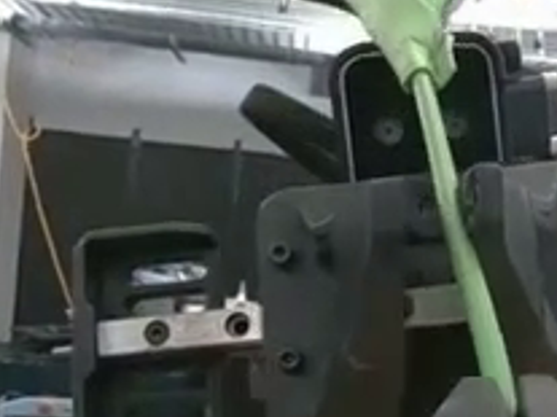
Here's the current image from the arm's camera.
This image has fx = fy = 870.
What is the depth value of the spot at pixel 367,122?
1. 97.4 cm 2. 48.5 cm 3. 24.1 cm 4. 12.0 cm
3
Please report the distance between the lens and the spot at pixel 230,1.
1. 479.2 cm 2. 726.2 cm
1
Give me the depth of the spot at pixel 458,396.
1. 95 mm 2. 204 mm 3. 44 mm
1
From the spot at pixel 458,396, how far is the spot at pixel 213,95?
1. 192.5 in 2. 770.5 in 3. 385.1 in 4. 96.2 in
1
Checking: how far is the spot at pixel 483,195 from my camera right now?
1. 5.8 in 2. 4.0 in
1
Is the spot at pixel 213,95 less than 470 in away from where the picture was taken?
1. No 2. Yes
2
